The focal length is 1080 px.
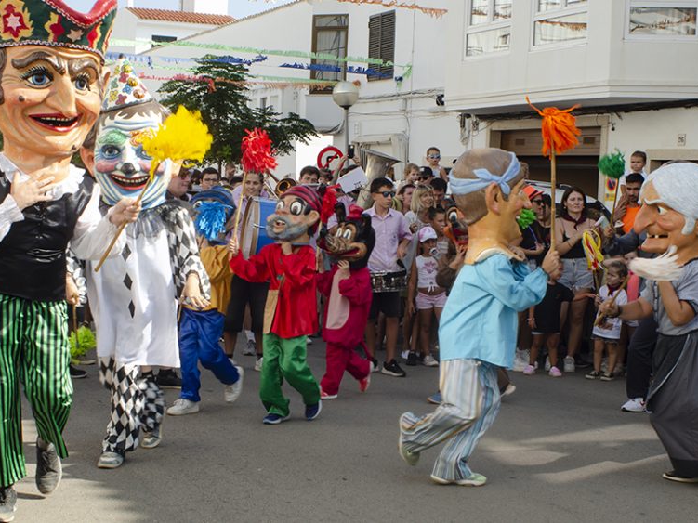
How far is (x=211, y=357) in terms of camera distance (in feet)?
27.2

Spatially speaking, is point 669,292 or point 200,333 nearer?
point 669,292

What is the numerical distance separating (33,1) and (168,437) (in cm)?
321

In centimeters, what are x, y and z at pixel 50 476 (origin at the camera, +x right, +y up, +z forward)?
(-162, -117, 584)

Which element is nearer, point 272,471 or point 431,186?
point 272,471

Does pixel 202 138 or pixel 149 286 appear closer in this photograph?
pixel 202 138

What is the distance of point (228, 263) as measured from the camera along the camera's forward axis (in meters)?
9.22

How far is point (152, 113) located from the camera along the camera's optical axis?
6.96 m

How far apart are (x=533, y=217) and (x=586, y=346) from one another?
5.15 meters

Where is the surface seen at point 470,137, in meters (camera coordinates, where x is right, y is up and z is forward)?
(2.30, 2.33, 20.38)

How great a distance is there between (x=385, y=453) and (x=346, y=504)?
4.12 feet

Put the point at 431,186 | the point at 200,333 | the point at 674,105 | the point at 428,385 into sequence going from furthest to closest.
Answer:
1. the point at 674,105
2. the point at 431,186
3. the point at 428,385
4. the point at 200,333

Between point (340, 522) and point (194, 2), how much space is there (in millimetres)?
45010

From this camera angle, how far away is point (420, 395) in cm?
932

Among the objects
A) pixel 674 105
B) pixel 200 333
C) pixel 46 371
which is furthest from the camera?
pixel 674 105

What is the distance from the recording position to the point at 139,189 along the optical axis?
681 centimetres

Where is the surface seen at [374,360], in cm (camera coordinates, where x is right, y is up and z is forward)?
(24, -97, 1049)

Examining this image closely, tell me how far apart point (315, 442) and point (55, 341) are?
2.29 metres

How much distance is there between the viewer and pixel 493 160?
6.23m

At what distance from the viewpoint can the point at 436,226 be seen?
11429 mm

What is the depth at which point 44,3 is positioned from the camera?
5.49 meters

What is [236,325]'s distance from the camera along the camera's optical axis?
993 cm

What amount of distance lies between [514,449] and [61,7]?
405 centimetres
